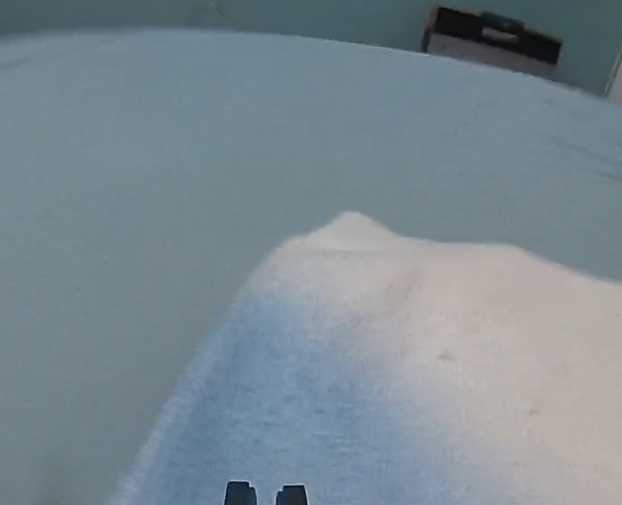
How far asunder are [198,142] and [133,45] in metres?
0.332

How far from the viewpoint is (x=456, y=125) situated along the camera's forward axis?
0.644m

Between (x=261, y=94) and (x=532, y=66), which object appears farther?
(x=532, y=66)

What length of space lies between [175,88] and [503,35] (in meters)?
1.359

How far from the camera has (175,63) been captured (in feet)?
2.267

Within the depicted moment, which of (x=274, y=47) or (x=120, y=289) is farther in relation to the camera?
(x=274, y=47)

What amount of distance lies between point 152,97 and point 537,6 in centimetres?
152.1

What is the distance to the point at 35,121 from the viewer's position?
0.544m

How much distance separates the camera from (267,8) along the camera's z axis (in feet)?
5.223

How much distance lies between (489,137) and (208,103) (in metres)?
0.336

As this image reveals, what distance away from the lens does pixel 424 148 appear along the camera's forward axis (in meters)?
0.577

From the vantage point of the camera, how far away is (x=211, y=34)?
2.644 feet

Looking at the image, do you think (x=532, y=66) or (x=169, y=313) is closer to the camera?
(x=169, y=313)

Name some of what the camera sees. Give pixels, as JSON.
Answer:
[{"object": "folded white knit garment", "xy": [508, 443]}]

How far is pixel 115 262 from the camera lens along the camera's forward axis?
0.382 meters

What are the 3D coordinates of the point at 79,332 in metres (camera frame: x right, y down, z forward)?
(-0.149, 0.049, 0.326)

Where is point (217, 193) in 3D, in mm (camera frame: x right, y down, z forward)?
(-79, -52, 461)

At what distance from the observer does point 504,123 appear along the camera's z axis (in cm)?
68.6
